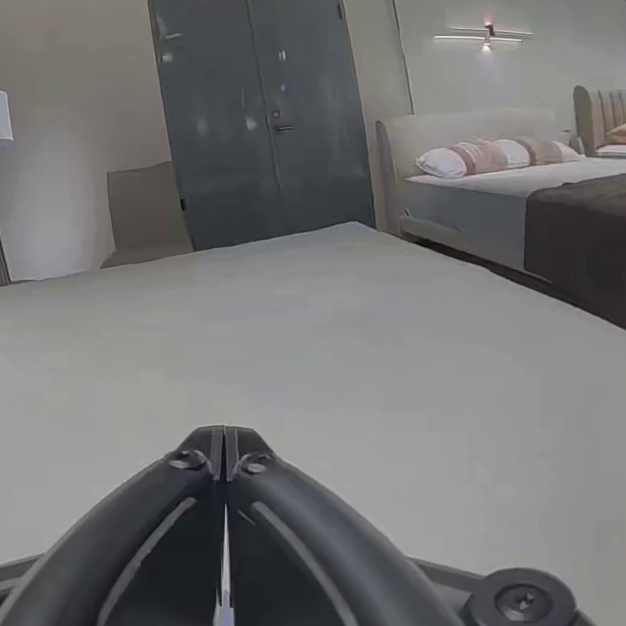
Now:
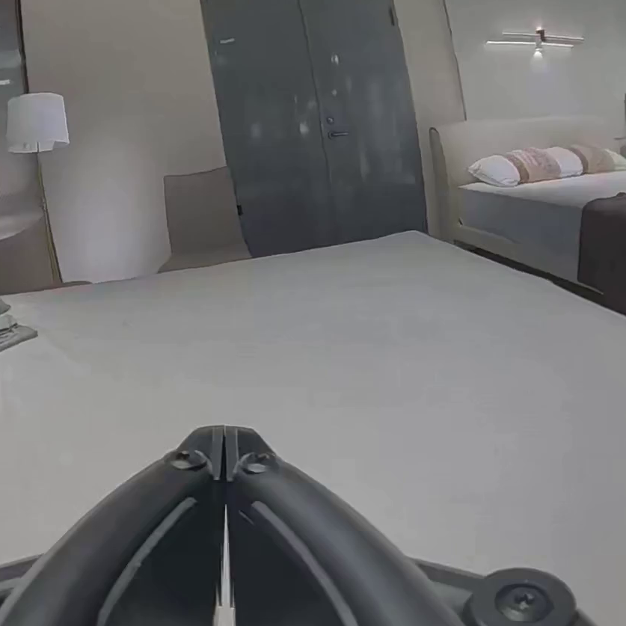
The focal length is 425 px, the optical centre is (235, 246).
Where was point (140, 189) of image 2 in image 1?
[85, 186]
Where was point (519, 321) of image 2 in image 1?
[452, 308]
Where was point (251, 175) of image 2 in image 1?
[197, 170]
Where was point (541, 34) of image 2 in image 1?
[490, 28]
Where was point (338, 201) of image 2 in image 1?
[284, 195]
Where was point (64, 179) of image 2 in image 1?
[9, 177]
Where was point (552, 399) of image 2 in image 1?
[481, 387]
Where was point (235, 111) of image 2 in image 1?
[180, 106]
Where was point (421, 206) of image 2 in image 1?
[368, 198]
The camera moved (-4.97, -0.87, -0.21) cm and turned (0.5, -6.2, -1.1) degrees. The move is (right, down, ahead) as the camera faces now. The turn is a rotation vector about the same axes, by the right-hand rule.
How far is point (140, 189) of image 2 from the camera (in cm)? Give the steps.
Same point in image 1: (85, 186)
Lens distortion: too large to triangulate
Depth ≈ 297.2 cm
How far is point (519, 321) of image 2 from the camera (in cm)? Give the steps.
Same point in image 1: (452, 308)
Lens distortion: too large to triangulate
Depth ≈ 62.6 cm
